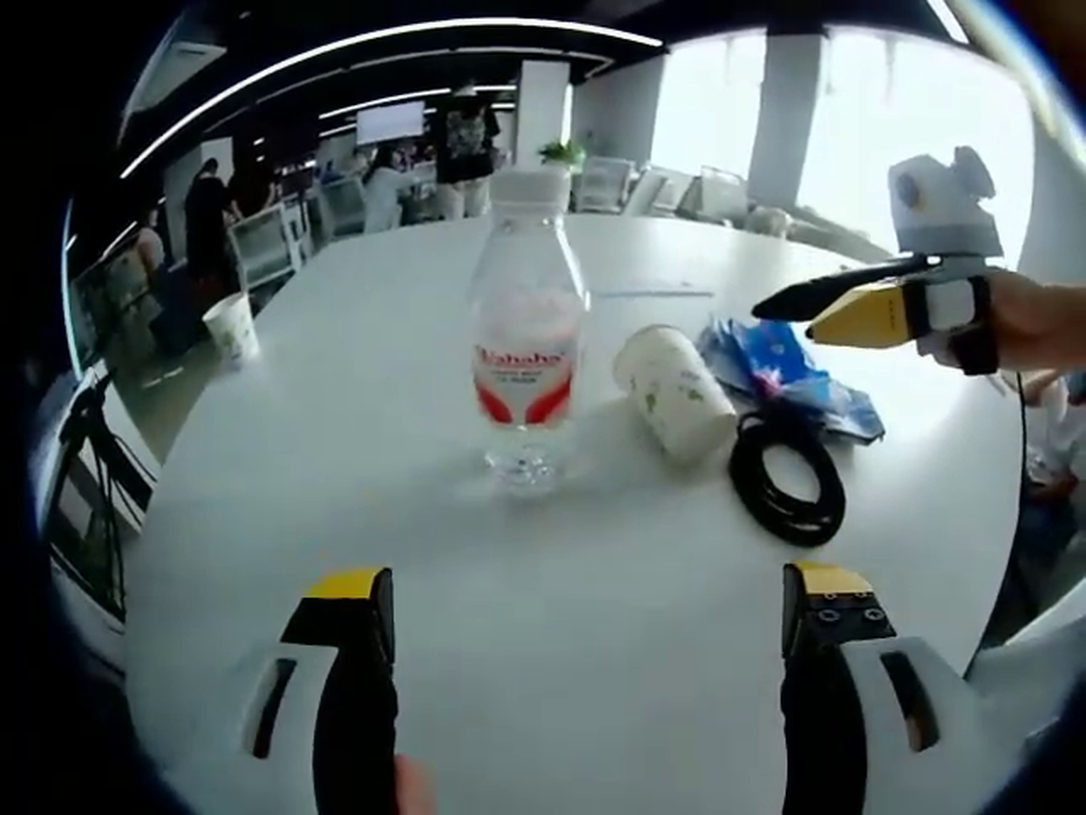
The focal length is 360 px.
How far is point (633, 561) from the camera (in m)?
0.191
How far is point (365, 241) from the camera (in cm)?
69.3
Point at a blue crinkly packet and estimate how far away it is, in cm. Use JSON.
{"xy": [784, 377], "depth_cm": 29.1}
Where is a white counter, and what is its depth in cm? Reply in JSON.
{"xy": [340, 459], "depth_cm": 22.4}
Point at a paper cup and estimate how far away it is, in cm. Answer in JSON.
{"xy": [676, 394], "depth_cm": 22.2}
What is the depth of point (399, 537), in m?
0.187
